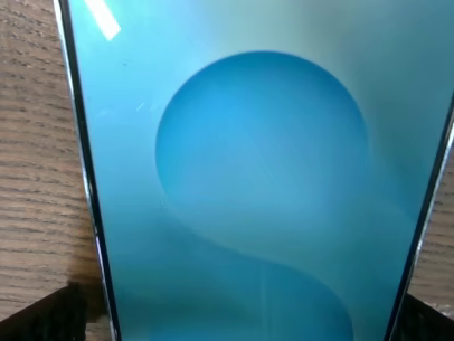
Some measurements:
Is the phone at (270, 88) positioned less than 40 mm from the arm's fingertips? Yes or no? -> no
